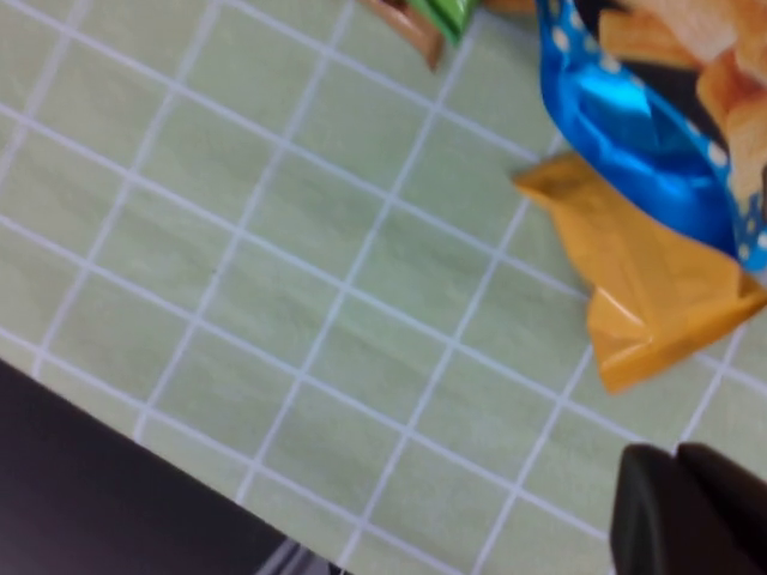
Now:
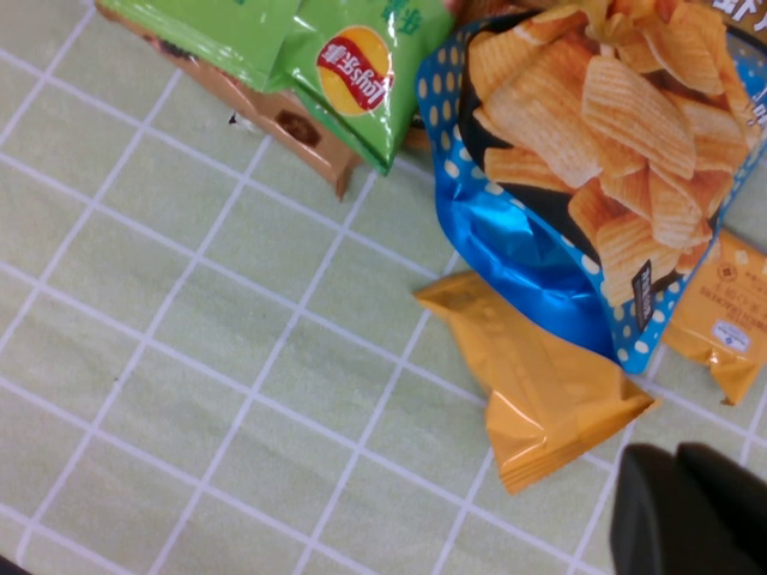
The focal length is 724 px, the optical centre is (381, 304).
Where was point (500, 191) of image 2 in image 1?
[617, 67]
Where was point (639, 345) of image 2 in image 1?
[762, 240]
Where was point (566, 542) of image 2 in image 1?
[665, 437]
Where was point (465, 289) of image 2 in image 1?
[569, 174]
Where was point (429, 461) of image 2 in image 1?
[525, 355]
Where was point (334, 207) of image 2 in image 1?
[426, 81]
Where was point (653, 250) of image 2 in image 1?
out of view
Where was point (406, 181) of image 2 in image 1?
[505, 46]
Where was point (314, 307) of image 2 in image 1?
[406, 195]
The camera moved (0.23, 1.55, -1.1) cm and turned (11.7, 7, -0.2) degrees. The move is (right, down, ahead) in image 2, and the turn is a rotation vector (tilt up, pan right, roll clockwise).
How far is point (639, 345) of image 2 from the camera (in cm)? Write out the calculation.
In image 1: (762, 240)
Lens distortion: small
Corrected for the turn = (762, 240) rotated by (-11.7, -7, 0.2) degrees = (656, 389)
Shift in y = 389 - 345 = 44 px
Pixels from centre = 389 - 304 = 85 px
Depth = (focal length * move down - pixels from centre * move ahead) / shift = (724 * 1.55 - 85 * (-1.1)) / 44 = (1122.2 - (-93.5)) / 44 = 1215.7 / 44 = 27.6 cm
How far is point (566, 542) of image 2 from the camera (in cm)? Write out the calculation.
In image 1: (665, 437)
Lens distortion: small
Corrected for the turn = (665, 437) rotated by (-11.7, -7, 0.2) degrees = (580, 590)
Shift in y = 590 - 542 = 48 px
Pixels from centre = 590 - 304 = 286 px
Depth = (focal length * move down - pixels from centre * move ahead) / shift = (724 * 1.55 - 286 * (-1.1)) / 48 = (1122.2 - (-314.6)) / 48 = 1436.8 / 48 = 29.9 cm
